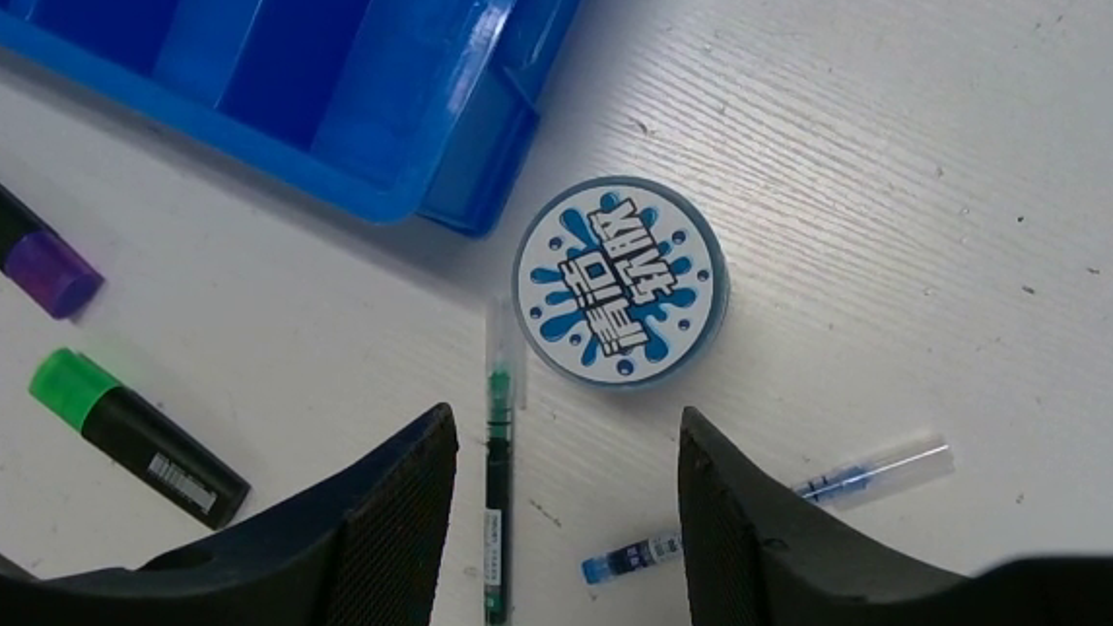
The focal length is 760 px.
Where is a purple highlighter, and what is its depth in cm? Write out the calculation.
Position in the image: (20, 243)
Edge pixels: (0, 267), (41, 222)
Size in the image = √((41 - 0)² + (267 - 222)²) = 61 px
Real size ≈ 2.5 cm
Depth = focal length · real size / size in the image = 760 · 2.5 / 61 = 31.1 cm
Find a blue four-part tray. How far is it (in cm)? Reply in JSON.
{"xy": [348, 24], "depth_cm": 29.9}
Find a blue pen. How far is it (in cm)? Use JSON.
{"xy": [927, 461], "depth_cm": 27.4}
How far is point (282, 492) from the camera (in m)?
0.322
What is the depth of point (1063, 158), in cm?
26.4
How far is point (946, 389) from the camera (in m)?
0.273
